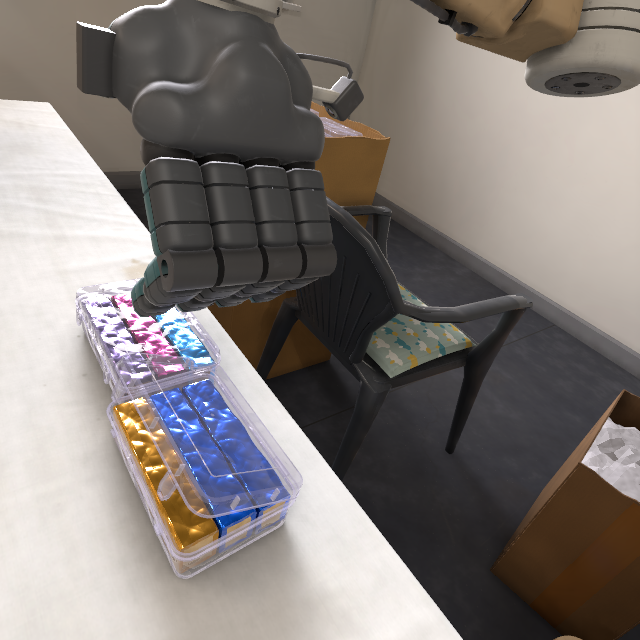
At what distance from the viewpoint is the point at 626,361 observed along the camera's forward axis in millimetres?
2179

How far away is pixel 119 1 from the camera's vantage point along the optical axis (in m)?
2.192

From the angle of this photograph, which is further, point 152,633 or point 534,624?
point 534,624

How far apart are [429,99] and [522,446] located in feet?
7.009

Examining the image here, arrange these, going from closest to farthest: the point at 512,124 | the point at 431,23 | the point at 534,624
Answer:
the point at 534,624 → the point at 512,124 → the point at 431,23

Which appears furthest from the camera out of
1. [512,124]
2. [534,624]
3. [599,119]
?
[512,124]

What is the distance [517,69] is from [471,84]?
0.273 m

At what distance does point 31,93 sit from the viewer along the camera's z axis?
7.213 feet

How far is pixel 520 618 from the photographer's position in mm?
1129

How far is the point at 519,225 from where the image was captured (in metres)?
2.484

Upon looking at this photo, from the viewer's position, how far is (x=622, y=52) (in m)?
0.360

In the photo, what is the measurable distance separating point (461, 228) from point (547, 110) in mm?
758

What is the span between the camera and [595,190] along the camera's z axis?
84.72 inches

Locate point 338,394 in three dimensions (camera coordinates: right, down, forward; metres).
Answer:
(0.067, 0.269, 1.645)

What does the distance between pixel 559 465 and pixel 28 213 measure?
1.696 m

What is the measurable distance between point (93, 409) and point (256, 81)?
1.198ft

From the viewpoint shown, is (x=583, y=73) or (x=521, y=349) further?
(x=521, y=349)

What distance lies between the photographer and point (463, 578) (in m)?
1.182

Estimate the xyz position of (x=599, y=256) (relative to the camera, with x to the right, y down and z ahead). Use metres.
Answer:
(1.345, -0.306, 2.195)

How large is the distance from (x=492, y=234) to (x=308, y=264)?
258.3cm

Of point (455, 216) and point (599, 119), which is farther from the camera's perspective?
point (455, 216)

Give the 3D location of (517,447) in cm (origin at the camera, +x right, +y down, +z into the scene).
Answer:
(69.9, 45.1, 161.3)

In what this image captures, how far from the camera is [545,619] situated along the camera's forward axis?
3.725 feet
